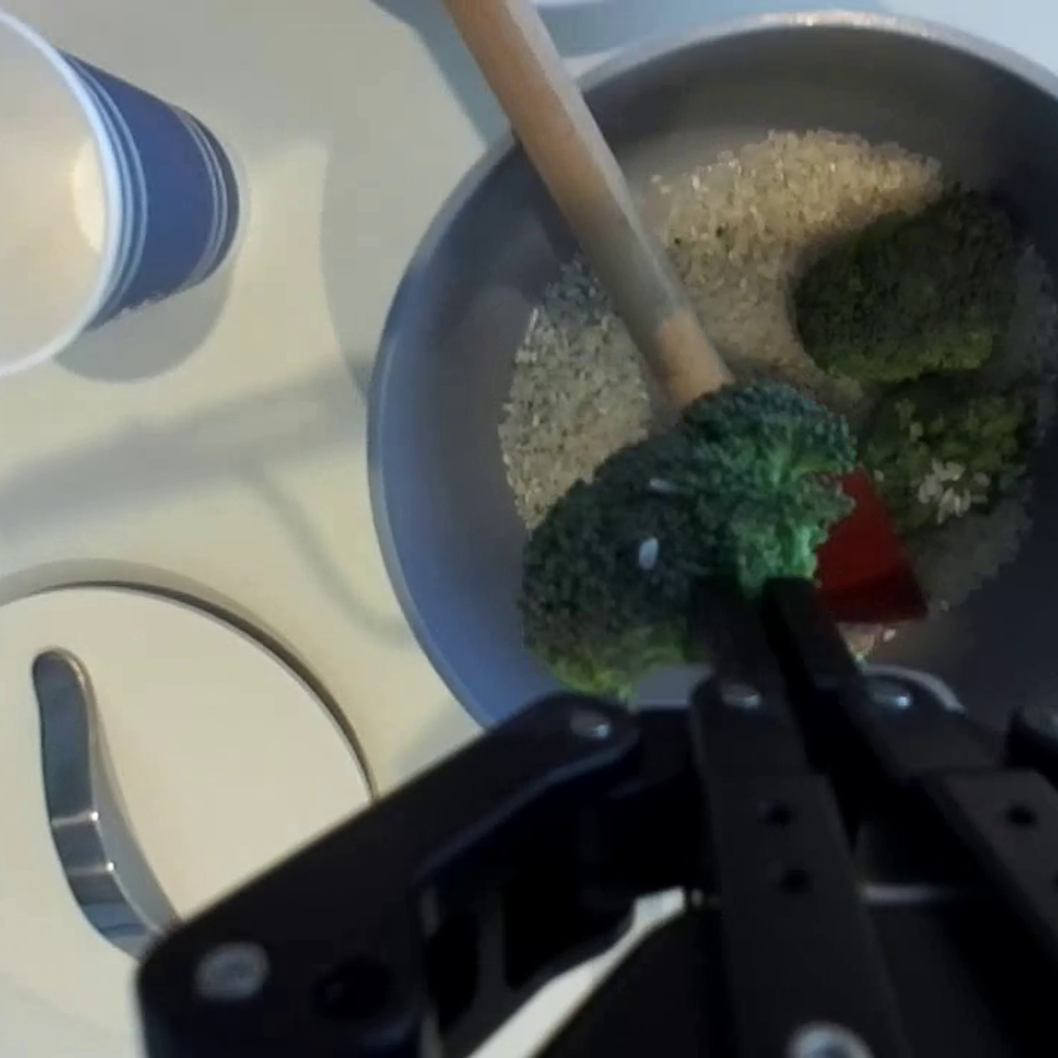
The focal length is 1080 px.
Q1. Check whether the broccoli floret near (907, 291) measures more than 3 cm from side to side. Write 1 for yes and 0 for no.
A1. 1

Q2. For this image, determine the depth of the broccoli floret near (907, 291).
A2. Around 31 cm.

